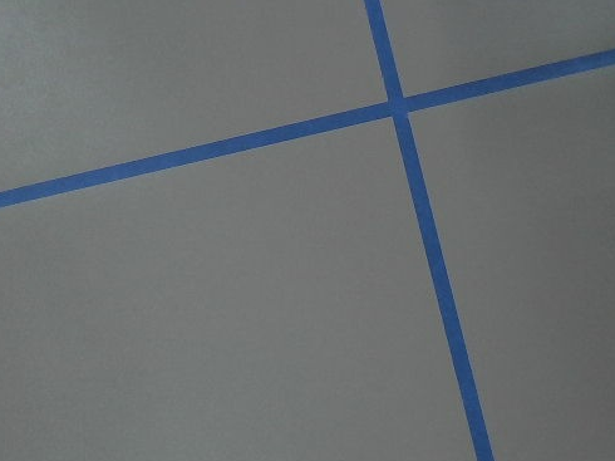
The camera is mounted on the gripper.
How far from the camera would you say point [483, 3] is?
approximately 373 mm
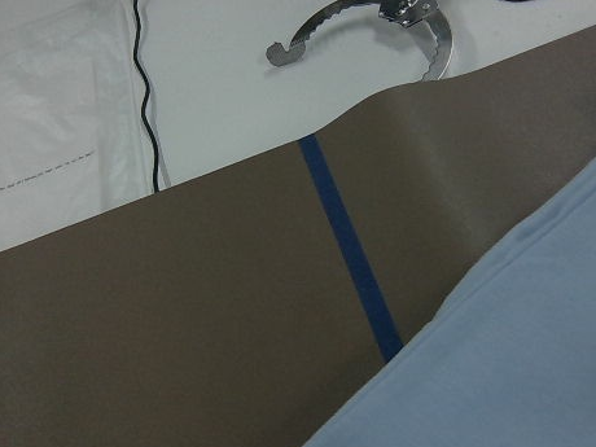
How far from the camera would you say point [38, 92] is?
approximately 593 mm
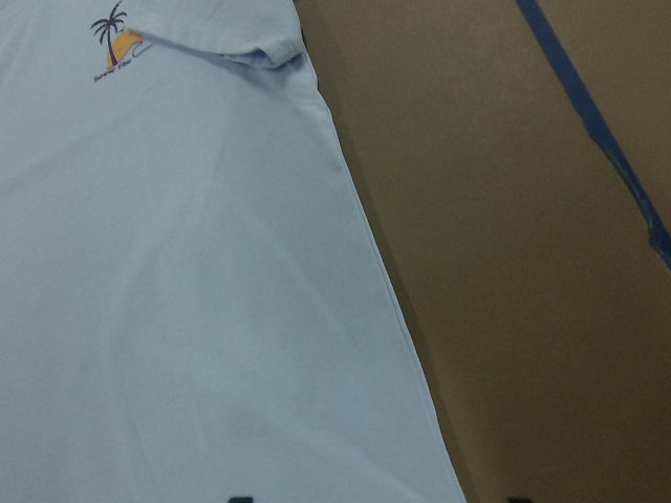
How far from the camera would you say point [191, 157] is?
approximately 351 mm
